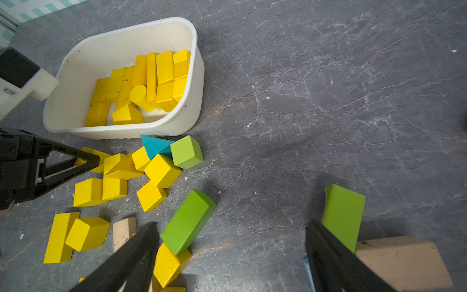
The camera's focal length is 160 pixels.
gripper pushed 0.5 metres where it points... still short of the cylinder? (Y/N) N
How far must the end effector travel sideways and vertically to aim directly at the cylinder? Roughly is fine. left by 0.14 metres / up by 0.03 metres
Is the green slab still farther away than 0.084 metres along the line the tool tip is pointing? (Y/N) N
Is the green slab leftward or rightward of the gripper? right
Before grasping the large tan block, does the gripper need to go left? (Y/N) N
